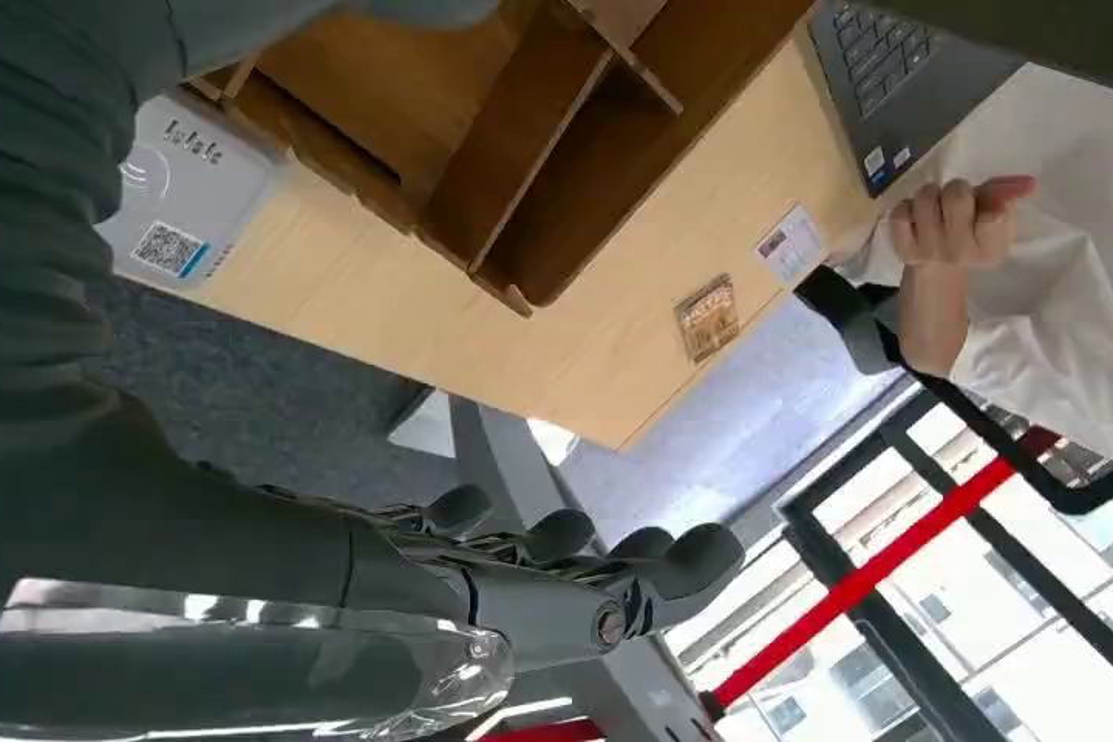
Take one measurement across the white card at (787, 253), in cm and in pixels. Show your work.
True size ≈ 5.1 cm
Opposite edges: (771, 270), (814, 227)
Apparent size = √((814 - 771)² + (270 - 227)²) = 61 px
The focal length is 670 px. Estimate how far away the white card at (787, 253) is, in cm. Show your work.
Depth = focal length · true size / apparent size = 670 · 5.1 / 61 = 56.0 cm
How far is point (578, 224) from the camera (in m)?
0.274
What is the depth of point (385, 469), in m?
1.762
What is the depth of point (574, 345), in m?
0.537
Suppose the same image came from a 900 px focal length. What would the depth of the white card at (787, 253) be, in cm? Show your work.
Depth = focal length · true size / apparent size = 900 · 5.1 / 61 = 75.2 cm
